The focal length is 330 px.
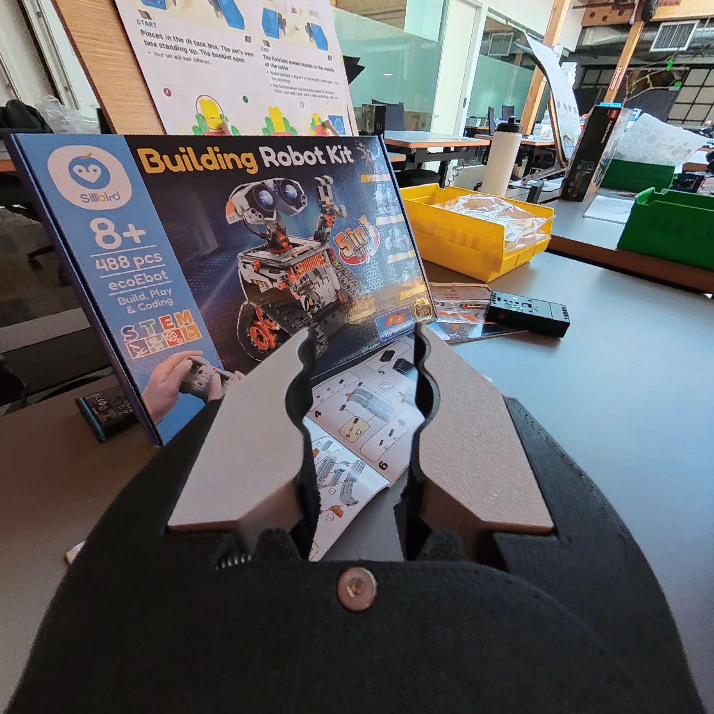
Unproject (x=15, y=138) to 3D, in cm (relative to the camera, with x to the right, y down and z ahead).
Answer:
(-21.4, -13.7, 21.6)

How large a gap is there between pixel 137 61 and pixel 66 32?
0.046 metres

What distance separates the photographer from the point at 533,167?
4077 millimetres

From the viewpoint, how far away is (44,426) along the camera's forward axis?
0.971 ft

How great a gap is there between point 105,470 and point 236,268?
7.45 inches

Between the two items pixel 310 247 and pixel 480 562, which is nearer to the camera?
pixel 480 562

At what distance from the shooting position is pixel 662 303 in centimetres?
55.1

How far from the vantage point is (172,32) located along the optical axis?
1.012 ft

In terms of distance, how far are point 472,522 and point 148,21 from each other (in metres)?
0.446

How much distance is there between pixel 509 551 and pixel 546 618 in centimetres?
1.2

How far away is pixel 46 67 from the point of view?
297.5cm

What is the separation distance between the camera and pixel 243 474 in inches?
2.86

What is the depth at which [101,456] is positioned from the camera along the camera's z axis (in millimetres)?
274

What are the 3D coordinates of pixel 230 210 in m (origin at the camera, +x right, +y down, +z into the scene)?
(-0.105, -0.122, 0.281)

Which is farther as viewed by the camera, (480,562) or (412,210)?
(412,210)

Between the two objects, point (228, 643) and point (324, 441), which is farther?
point (324, 441)

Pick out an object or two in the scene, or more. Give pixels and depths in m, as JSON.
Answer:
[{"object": "kit box", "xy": [212, 263], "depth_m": 0.270}, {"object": "booklet", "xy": [357, 425], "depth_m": 0.300}]

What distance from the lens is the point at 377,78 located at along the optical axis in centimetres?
464.8
